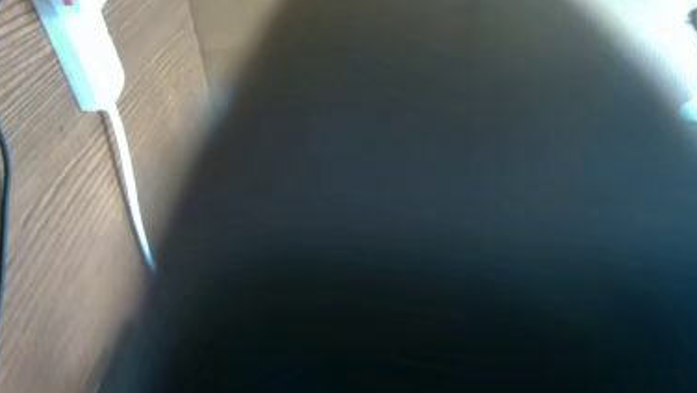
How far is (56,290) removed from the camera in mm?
521

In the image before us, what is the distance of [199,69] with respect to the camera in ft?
2.88

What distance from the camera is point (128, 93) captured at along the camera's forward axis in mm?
656

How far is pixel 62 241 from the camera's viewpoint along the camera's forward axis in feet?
1.74

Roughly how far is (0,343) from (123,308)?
0.19m

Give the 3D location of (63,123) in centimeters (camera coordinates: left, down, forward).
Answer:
(25.5, -6.6, 53.4)

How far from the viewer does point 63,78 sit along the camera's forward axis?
0.53 meters

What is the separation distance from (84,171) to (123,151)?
0.07m

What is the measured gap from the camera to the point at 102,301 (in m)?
0.60

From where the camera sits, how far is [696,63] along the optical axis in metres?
0.86

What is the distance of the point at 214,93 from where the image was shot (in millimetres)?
937

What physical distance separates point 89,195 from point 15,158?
0.371 ft

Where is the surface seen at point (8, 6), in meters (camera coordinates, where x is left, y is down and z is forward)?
(0.265, -0.148, 0.457)

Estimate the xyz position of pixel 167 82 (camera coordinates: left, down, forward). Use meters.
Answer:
(0.233, -0.147, 0.768)

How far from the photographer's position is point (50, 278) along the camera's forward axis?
51.5cm

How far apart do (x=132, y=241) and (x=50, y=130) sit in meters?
0.18
